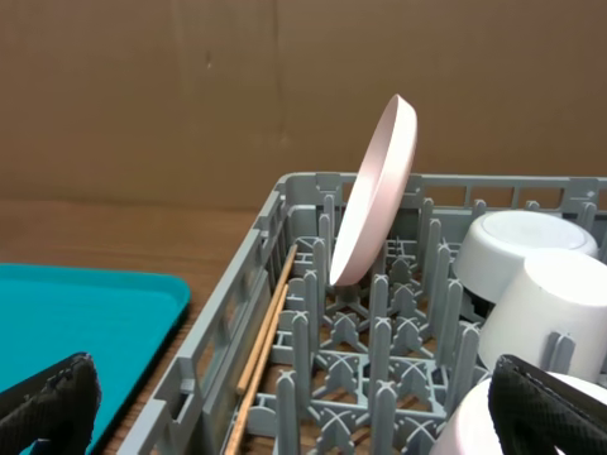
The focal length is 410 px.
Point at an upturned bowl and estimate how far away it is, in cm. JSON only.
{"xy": [517, 247], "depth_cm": 32.6}
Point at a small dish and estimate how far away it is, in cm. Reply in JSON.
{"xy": [472, 421], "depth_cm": 18.5}
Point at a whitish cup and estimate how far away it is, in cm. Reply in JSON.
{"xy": [555, 310], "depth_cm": 24.4}
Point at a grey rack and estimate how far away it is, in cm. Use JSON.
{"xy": [221, 354], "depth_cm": 27.8}
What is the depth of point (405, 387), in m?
0.300
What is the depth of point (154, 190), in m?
0.691
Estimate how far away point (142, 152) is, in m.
0.666
